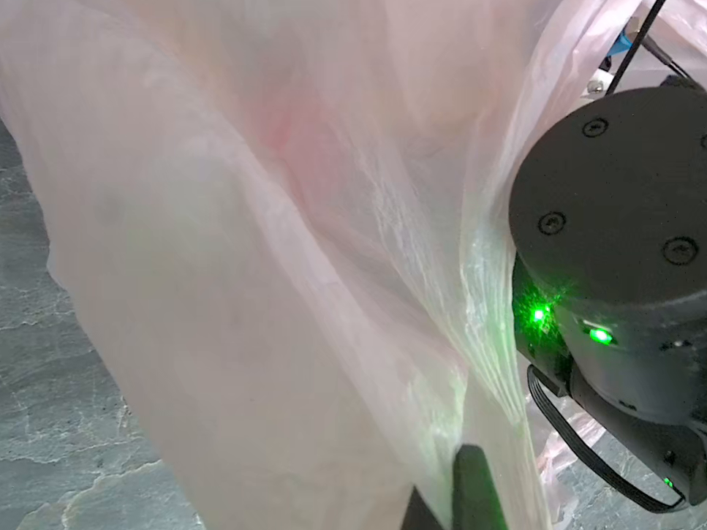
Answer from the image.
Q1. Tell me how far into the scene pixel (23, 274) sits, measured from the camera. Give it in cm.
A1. I'd say 28.4 centimeters.

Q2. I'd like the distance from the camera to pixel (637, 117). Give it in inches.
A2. Somewhere near 4.0 inches.

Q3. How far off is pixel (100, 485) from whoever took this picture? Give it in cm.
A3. Roughly 28.7 centimeters from the viewpoint.

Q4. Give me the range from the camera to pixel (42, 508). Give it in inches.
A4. Close to 11.1 inches.

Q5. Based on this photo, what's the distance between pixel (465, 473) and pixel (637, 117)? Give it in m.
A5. I get 0.081 meters.

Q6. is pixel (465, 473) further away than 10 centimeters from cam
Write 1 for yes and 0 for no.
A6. 0

